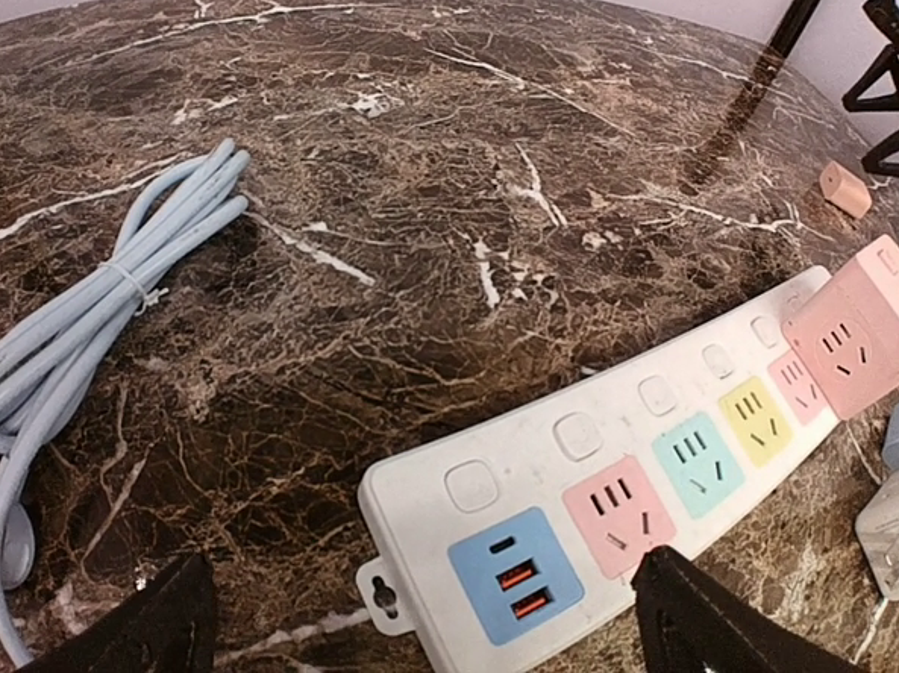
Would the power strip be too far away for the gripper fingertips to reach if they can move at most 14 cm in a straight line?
no

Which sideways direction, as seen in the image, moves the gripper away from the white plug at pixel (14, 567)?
right

